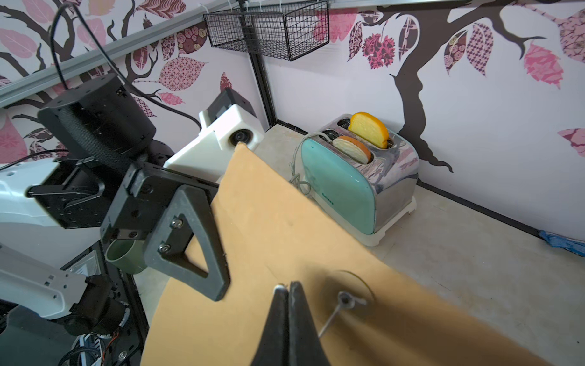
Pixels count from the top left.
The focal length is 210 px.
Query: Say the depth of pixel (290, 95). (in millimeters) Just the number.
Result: 858
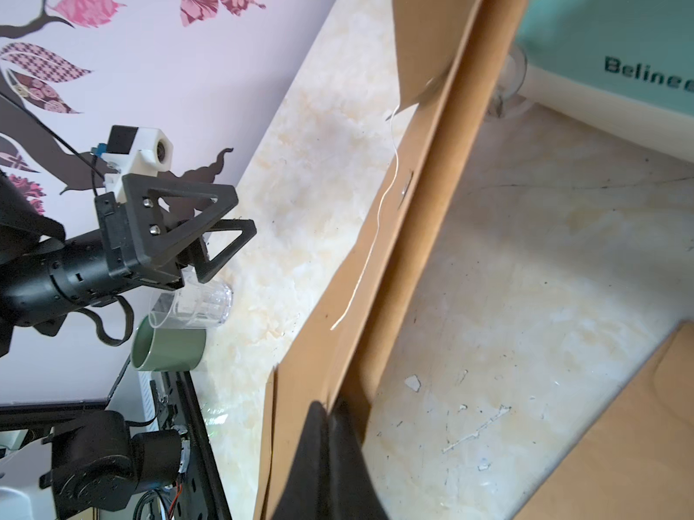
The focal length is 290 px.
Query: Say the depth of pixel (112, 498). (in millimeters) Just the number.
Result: 320
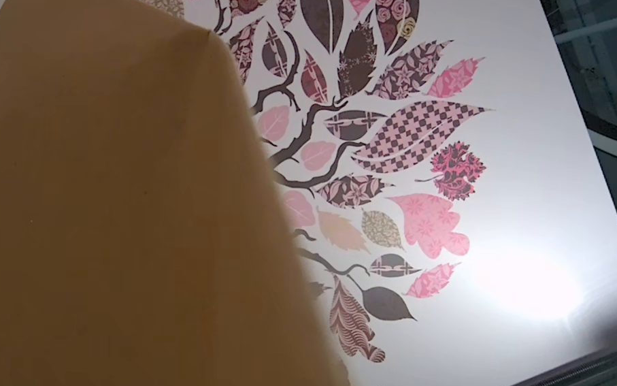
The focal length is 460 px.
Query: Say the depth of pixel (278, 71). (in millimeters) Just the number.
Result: 733
